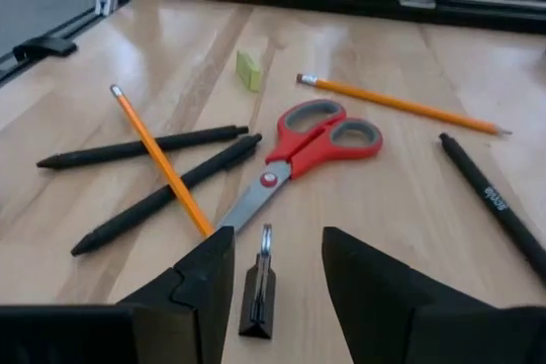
[request] In the wrist cam, what up/down offset separates the end effector's pointing axis from the pencil at x=423, y=110? Use a full sentence.
[reply] On the wrist cam picture, the pencil at x=423, y=110 is away from where the fingers aim, vertically, by 1.5 cm up.
[request] If I want the jaws centered on the black pen at x=544, y=266 vertically in the wrist view, how far up or down do I go? Use a full sentence.
[reply] In the tool frame, the up-or-down offset from the tool line to the black pen at x=544, y=266 is 4.6 cm down.
[request] Which way to the pencil at x=423, y=110 from the tool tip, left or right? Use a full sentence.
[reply] Compared with the jaws, the pencil at x=423, y=110 is off to the right.
[request] Is the scissors at x=306, y=148 leftward or rightward of the gripper? Use a full sentence.
[reply] The scissors at x=306, y=148 are positioned to the gripper's right.
[request] Which side would I find the black pen at x=544, y=266 on relative to my fingers, left or right? Use a full sentence.
[reply] To grasp the black pen at x=544, y=266, the jaws have to slide right.
[request] how far forward along the approach axis is the black pen at x=544, y=266 relative to the finger tips
Use a full sentence.
[reply] The remaining forward travel before the fingers are even with the black pen at x=544, y=266 is 5.1 cm.
